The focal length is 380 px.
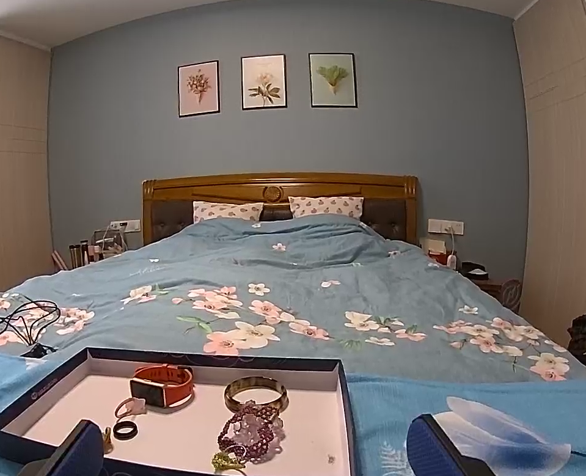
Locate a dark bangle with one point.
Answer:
[254, 394]

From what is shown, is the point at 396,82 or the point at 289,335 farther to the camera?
the point at 396,82

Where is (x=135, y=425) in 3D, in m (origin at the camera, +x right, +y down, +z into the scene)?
(-0.137, 0.161, 0.278)

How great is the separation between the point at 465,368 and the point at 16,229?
2.891 metres

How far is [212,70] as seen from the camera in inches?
95.22

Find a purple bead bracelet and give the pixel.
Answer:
(254, 434)

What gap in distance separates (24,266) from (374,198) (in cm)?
255.0

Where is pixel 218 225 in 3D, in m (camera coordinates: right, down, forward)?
(-0.423, -0.075, 2.133)

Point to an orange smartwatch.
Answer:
[163, 384]

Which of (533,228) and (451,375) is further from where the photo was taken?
(533,228)

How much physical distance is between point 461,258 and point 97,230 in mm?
2649

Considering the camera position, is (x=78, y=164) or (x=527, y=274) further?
(x=78, y=164)

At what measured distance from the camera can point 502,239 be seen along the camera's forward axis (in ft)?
7.716

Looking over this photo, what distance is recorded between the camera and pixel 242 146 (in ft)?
8.077

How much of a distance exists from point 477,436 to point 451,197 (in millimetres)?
2320

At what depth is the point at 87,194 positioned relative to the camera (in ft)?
8.529

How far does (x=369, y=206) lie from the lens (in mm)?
2262

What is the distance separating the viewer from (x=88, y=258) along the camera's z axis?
2353mm

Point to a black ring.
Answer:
(123, 429)

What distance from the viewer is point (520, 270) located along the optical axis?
2361 mm

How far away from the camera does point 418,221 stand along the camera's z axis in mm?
2394
